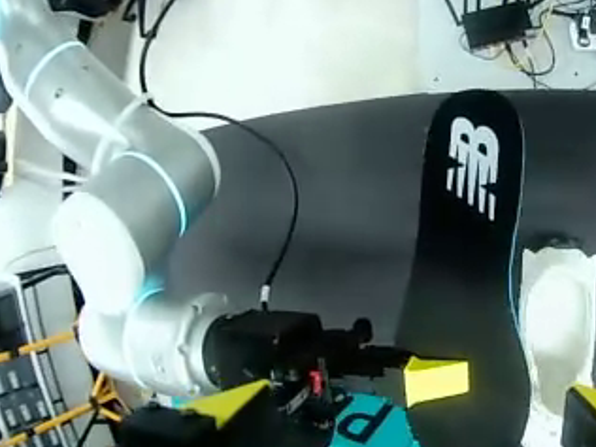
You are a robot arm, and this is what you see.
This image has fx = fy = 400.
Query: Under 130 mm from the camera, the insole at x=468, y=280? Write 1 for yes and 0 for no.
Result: 0
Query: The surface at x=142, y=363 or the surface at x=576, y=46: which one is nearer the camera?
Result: surface at x=142, y=363
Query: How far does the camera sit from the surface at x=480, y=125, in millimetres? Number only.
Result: 209
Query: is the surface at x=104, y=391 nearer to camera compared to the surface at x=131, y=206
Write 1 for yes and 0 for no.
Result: 0
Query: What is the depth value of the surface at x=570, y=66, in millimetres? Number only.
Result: 848
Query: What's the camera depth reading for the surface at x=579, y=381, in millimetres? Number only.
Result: 289
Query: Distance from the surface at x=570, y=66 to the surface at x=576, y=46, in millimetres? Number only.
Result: 68
